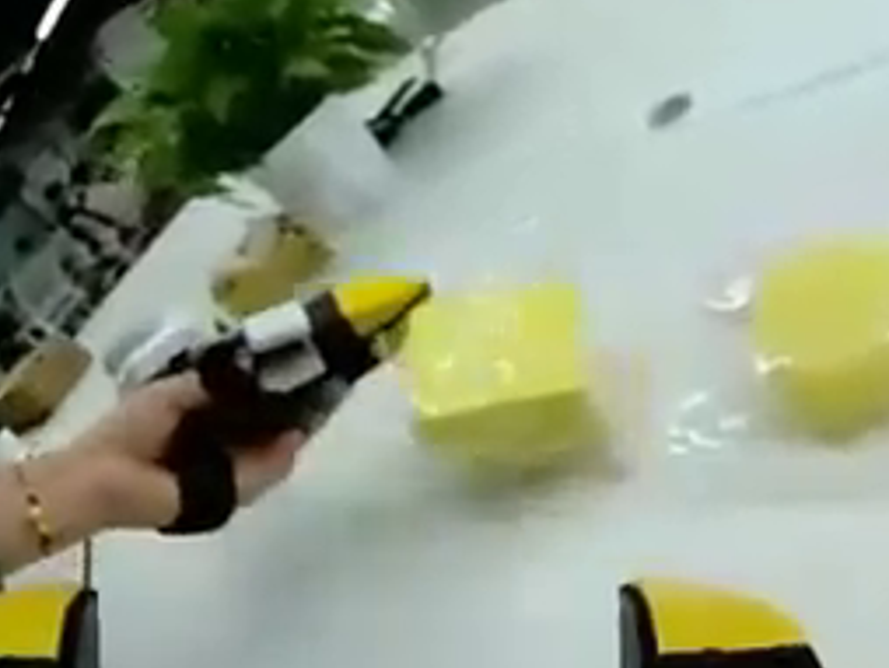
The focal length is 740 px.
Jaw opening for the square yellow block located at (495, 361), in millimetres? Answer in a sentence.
The square yellow block located at (495, 361) is roughly 86 millimetres across.
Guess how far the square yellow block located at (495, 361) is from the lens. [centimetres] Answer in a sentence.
The square yellow block located at (495, 361) has a depth from the camera of 34.5 centimetres.
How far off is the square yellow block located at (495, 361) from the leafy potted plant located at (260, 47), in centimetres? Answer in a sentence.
In the real scene, the leafy potted plant located at (260, 47) and the square yellow block located at (495, 361) are separated by 54.4 centimetres, point to point.
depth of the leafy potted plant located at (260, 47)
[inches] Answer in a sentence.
The leafy potted plant located at (260, 47) lies at roughly 30.5 inches from the camera.
